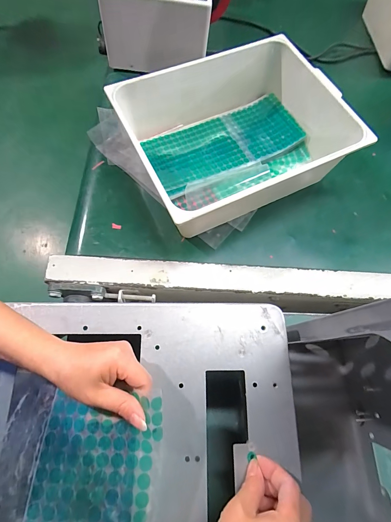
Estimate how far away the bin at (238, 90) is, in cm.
50.2
